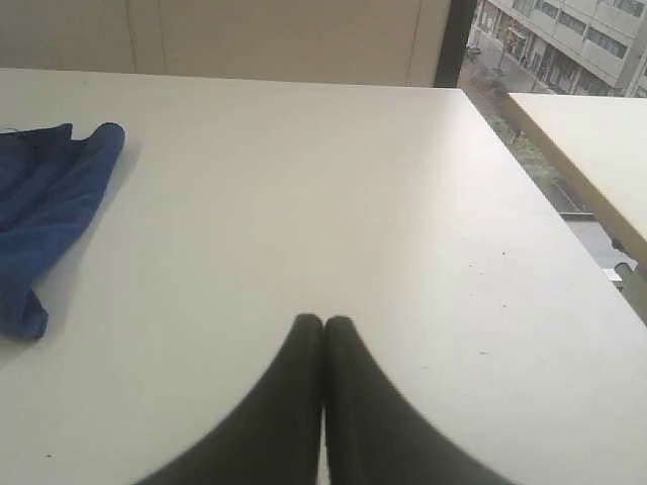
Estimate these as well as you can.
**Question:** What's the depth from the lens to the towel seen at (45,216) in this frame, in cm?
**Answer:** 39.0 centimetres from the camera.

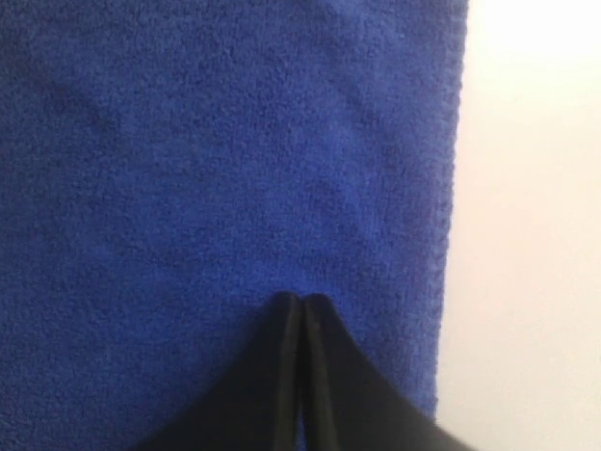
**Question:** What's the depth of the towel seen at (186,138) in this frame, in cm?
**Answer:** 11.7 centimetres from the camera.

